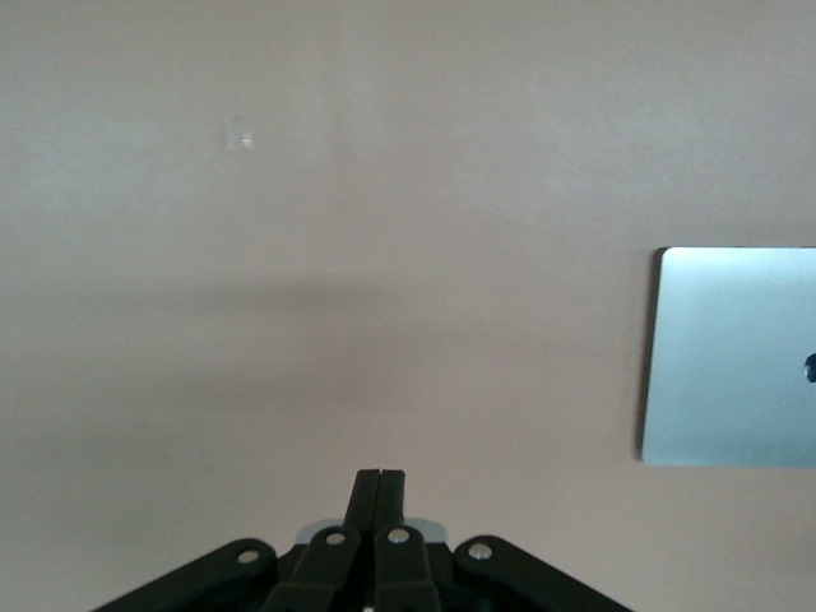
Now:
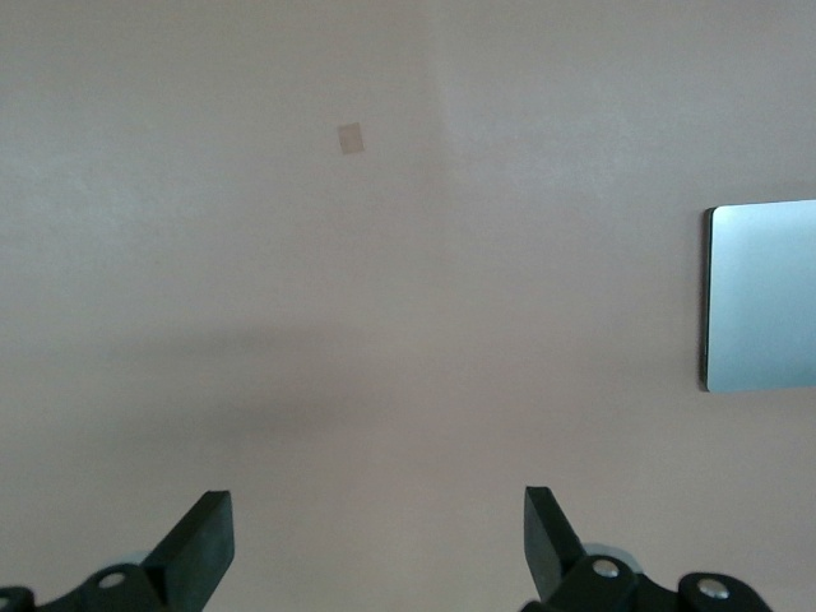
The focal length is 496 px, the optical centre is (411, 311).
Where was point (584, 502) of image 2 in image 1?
hidden
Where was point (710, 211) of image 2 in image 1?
[661, 251]
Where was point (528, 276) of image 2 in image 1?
[436, 310]
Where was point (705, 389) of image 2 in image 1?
[639, 459]
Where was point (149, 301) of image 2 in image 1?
[0, 300]
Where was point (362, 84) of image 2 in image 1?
[250, 67]
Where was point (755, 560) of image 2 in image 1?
out of view
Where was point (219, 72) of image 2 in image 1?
[81, 38]
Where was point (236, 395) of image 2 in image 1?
[97, 415]
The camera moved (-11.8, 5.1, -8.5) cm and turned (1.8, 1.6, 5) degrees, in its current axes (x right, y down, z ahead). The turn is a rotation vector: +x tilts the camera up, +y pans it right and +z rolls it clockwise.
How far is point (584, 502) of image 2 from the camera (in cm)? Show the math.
In image 1: hidden, so can't triangulate
Depth ≈ 58.8 cm
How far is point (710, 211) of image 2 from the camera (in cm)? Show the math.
In image 1: (661, 251)
Lens distortion: small
With the camera's turn undone = (661, 251) rotated by (-1.8, -1.6, -5) degrees = (638, 247)
Parallax in x = 638 - 710 = -72 px
Pixels from centre = 638 - 411 = 227 px
Depth = (focal length · move right - pixels from centre · move ahead) / parallax = (496 · (-11.8) - 227 · (-8.5)) / (-72) = (-5852.8 - (-1929.5)) / (-72) = -3923.3 / (-72) = 54.5 cm
